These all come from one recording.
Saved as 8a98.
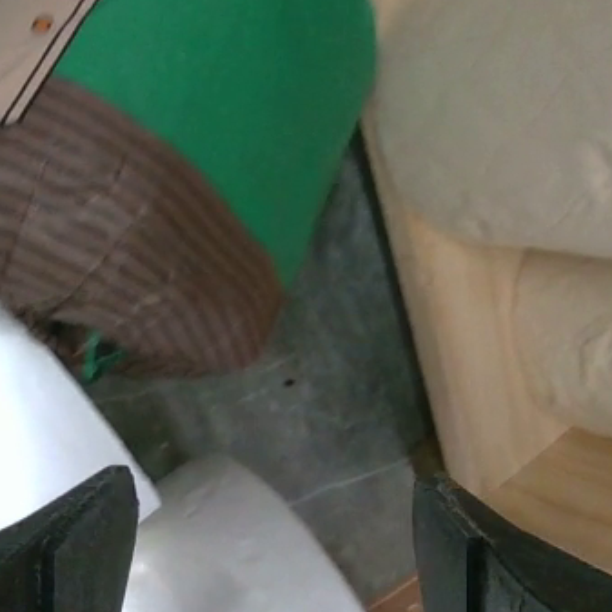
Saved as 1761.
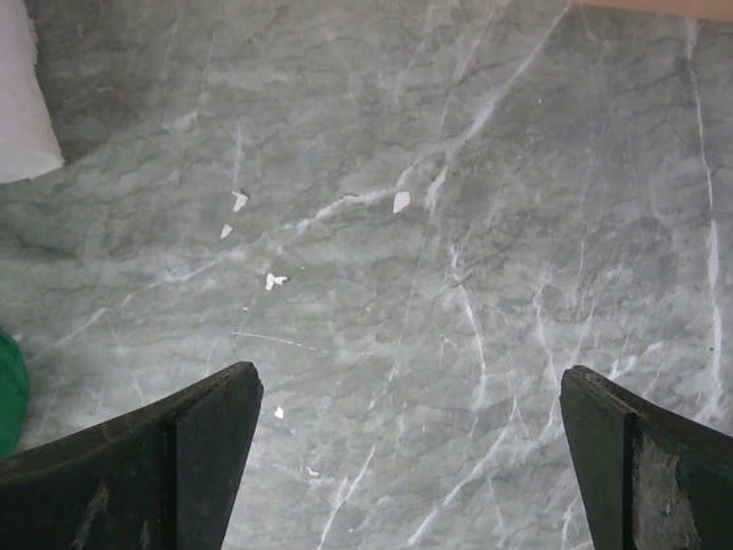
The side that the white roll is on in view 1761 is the left.
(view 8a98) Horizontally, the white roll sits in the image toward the right.
